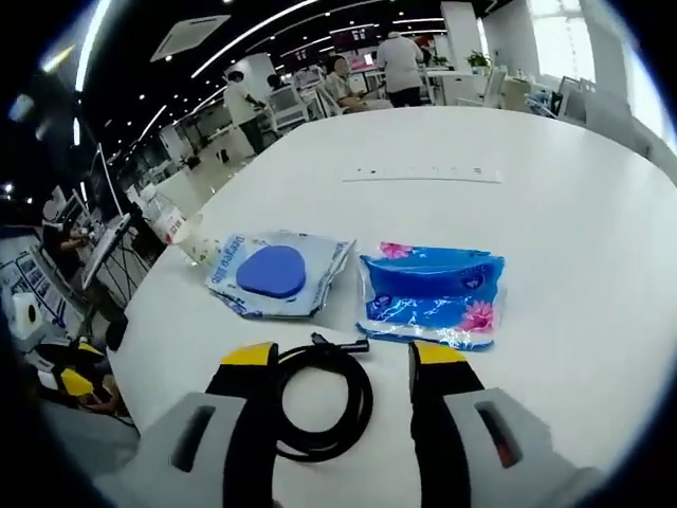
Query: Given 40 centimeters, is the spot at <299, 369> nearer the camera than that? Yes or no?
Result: Yes
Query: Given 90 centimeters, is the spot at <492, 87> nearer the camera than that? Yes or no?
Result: No
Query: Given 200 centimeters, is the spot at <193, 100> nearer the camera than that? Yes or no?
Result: No
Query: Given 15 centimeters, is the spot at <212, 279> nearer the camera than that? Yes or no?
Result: No
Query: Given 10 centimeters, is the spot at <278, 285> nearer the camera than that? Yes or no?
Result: No
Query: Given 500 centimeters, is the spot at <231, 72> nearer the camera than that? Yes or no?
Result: Yes
